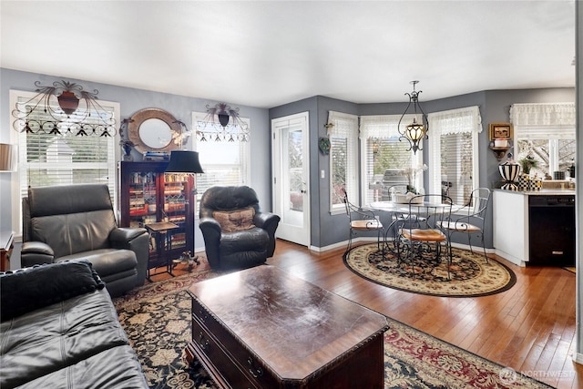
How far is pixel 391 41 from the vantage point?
2.63 meters

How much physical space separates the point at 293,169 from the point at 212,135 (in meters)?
1.48

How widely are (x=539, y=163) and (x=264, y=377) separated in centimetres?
517

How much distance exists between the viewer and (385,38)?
2.58 m

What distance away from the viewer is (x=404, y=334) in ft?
7.38

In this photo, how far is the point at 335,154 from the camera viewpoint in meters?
4.87

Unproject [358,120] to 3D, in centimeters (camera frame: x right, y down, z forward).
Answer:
(118, -130, 511)

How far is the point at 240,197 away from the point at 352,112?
245 cm

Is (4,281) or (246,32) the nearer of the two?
(4,281)

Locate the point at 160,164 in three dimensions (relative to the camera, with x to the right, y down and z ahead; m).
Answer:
(-1.74, -0.40, 3.86)

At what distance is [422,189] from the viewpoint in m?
4.36

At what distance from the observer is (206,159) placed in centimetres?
473

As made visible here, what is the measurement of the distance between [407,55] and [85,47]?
3115mm

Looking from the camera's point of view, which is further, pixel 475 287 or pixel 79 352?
pixel 475 287

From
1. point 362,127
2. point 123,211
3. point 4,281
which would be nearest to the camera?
point 4,281

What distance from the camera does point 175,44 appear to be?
2658 mm

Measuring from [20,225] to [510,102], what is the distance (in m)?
6.66

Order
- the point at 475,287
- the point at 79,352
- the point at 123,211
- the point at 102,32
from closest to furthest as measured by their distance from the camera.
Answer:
the point at 79,352 → the point at 102,32 → the point at 475,287 → the point at 123,211

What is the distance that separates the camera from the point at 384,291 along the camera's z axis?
3062mm

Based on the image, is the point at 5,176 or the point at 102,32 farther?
the point at 5,176

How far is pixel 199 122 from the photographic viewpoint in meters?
4.63

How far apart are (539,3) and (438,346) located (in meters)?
2.56

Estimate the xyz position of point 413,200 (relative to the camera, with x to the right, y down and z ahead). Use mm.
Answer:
(1694, 89, 4043)
